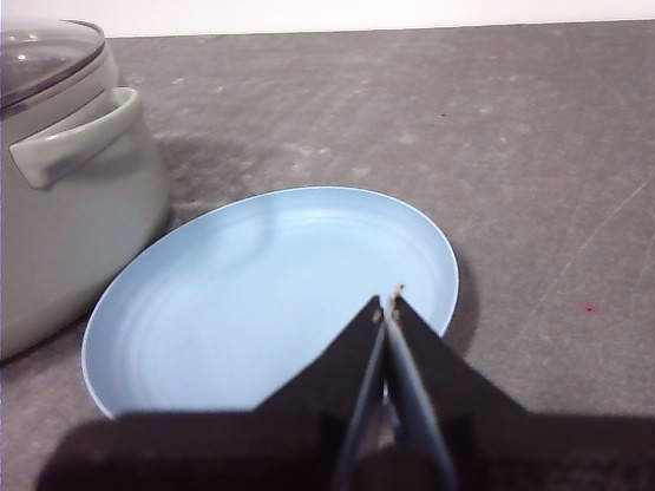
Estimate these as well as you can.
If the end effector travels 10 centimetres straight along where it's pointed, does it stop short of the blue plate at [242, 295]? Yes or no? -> Yes.
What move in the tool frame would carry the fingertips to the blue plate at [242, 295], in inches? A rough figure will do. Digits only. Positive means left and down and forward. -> (3, 4, 7)
